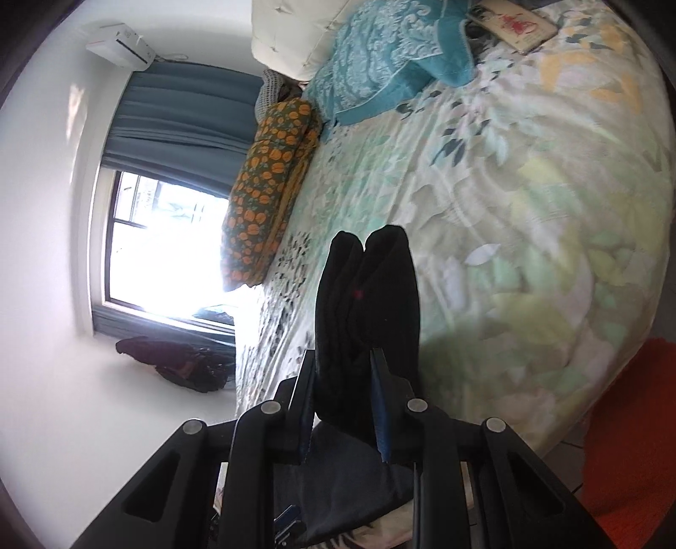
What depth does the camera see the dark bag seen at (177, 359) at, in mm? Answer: 2356
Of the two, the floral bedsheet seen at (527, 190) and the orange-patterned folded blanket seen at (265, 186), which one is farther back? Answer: orange-patterned folded blanket
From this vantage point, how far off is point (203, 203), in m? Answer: 2.520
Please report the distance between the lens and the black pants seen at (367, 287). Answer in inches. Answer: 5.2
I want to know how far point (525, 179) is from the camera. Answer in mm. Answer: 151
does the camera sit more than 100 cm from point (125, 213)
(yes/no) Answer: Yes.
